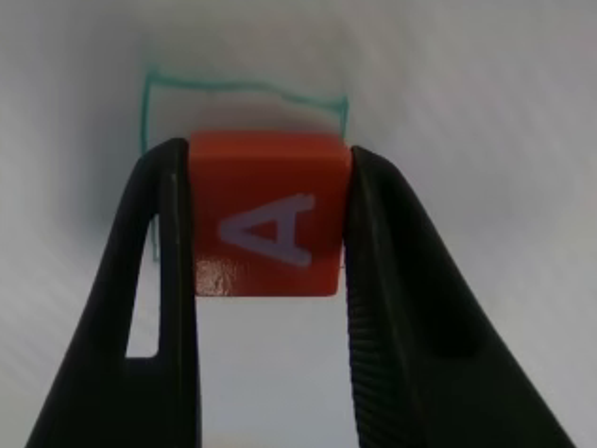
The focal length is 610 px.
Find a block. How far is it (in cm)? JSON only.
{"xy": [267, 220], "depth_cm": 11.4}
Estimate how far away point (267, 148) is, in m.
0.11
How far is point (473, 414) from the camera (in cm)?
7.1
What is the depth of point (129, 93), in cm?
12.0
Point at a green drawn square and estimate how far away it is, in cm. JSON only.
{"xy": [250, 86], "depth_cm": 12.0}
